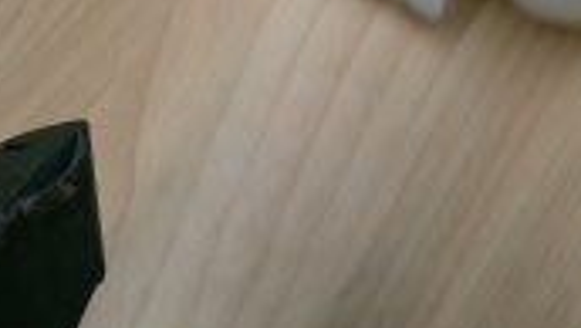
Work out how far the surface at [467, 89] is from the surface at [565, 133].
21 millimetres
What distance is the surface at [204, 228] from the camera at?
146 millimetres
Distance of the surface at [565, 133] from the lens?
138 millimetres
